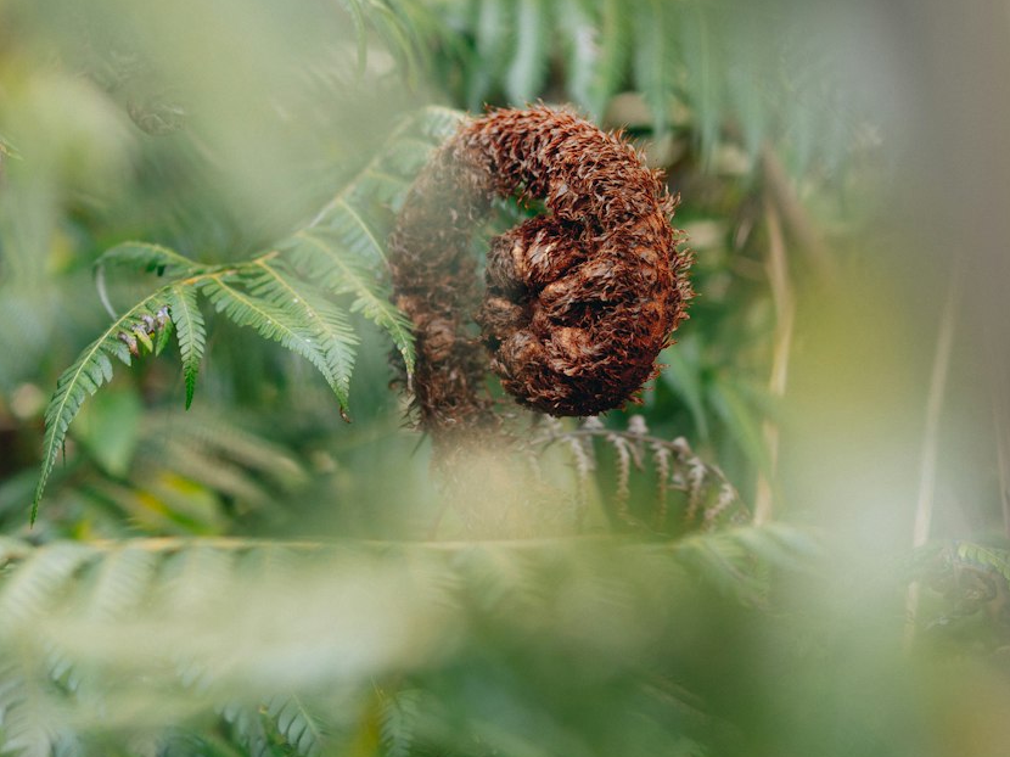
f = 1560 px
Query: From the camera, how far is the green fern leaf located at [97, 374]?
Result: Close to 42.0 cm.
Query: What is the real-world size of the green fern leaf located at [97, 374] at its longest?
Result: around 7.1 cm
